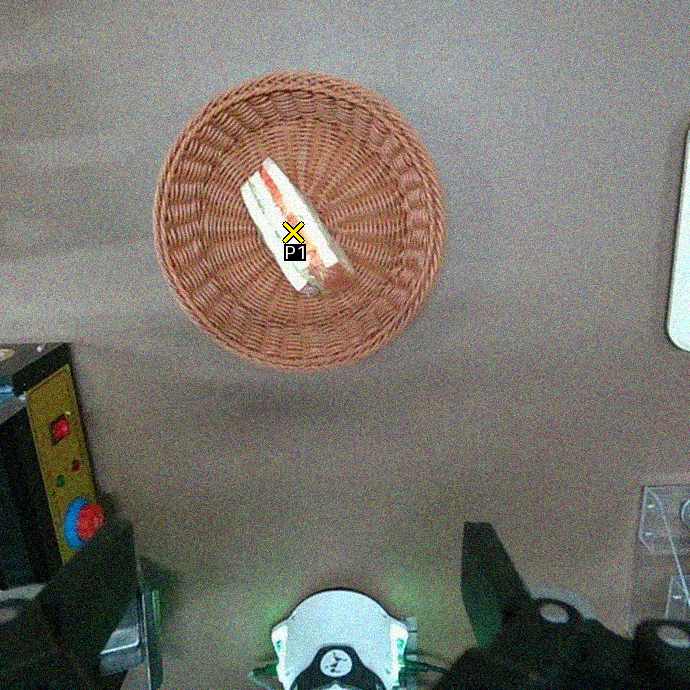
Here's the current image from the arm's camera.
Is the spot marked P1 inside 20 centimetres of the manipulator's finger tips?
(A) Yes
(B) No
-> (B)
